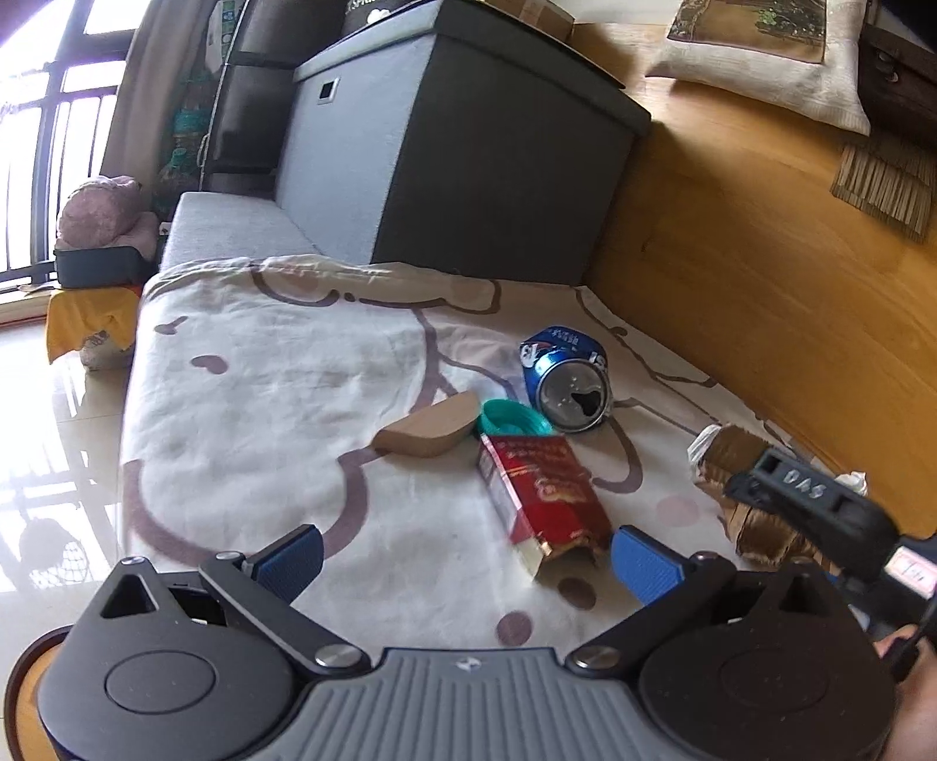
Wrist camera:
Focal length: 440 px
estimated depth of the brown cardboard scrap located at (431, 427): 25.3 cm
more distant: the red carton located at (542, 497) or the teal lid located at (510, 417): the teal lid
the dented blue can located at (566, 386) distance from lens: 30.9 cm
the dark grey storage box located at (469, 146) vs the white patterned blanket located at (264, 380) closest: the white patterned blanket
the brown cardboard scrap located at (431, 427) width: 3.1 cm
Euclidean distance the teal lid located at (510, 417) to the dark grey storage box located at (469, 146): 32.5 cm
